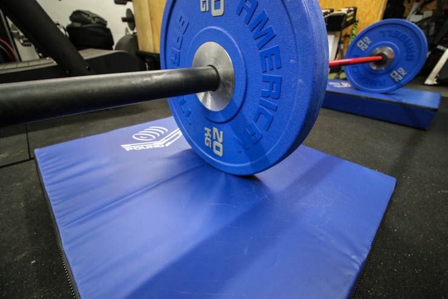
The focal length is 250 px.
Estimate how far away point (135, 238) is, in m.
0.566
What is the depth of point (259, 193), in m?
0.667
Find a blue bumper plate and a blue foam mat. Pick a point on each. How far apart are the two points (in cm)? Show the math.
Blue bumper plate: at (396, 43), depth ≈ 132.9 cm
Blue foam mat: at (384, 104), depth ≈ 132.5 cm
Offset in the image plane ≈ 32.5 cm
Depth offset = 132.9 - 132.5 = 0.4 cm
Total distance = √(offset in the image plane² + depth offset²) = √(32.5² + 0.4²) = 32.5 cm
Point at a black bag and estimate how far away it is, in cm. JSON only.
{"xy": [89, 31], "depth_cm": 188.5}
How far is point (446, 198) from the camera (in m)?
0.799
